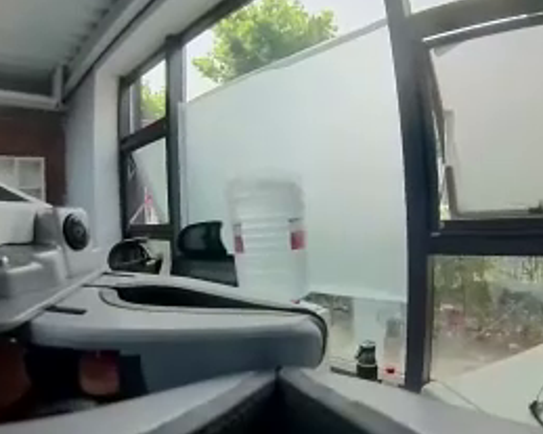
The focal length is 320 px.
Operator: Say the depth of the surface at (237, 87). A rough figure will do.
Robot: Around 181 centimetres
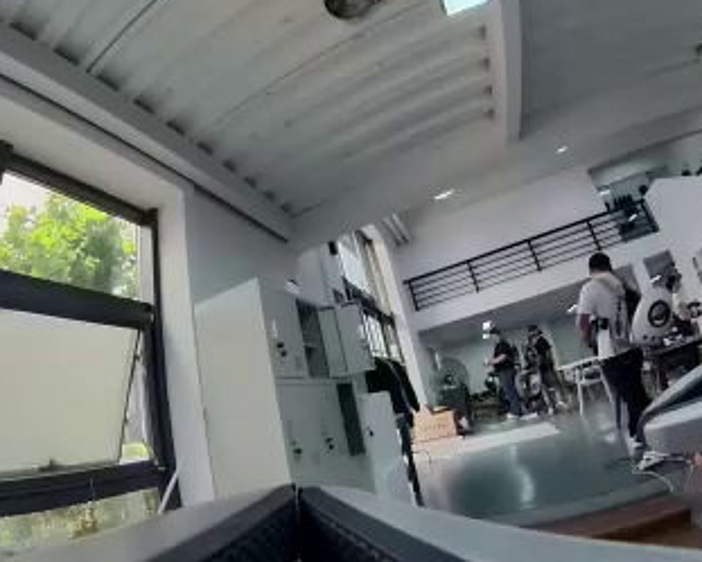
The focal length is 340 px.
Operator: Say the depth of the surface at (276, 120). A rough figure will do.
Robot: Around 194 centimetres
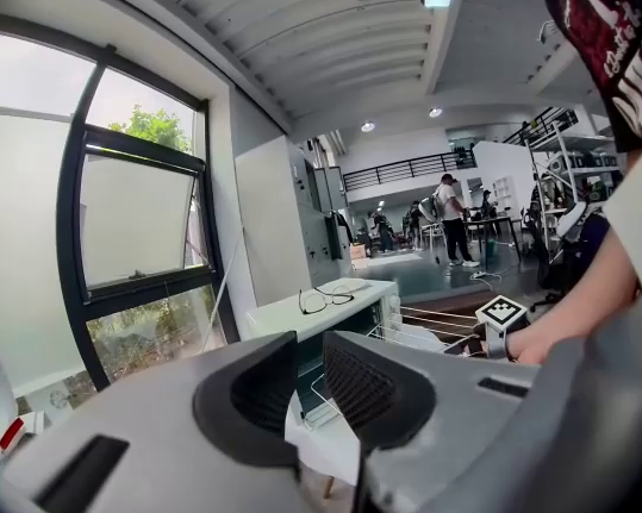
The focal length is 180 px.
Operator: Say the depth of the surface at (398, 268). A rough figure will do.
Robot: Around 356 centimetres
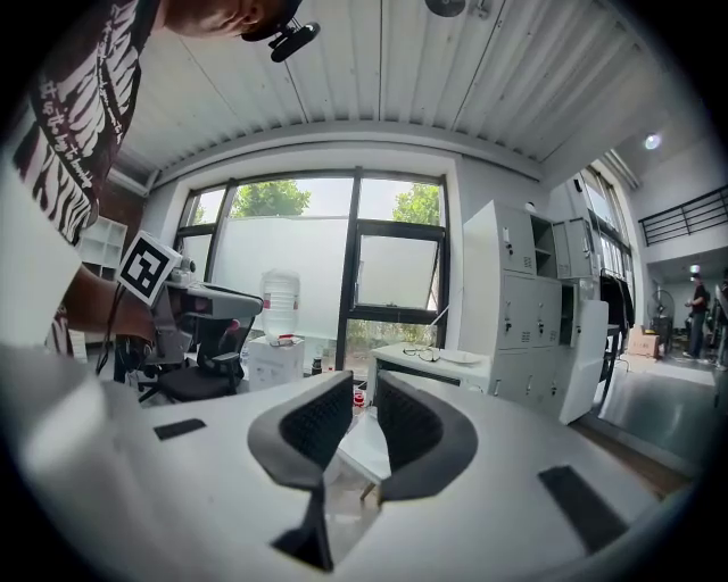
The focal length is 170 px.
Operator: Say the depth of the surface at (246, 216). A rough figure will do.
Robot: Around 172 centimetres
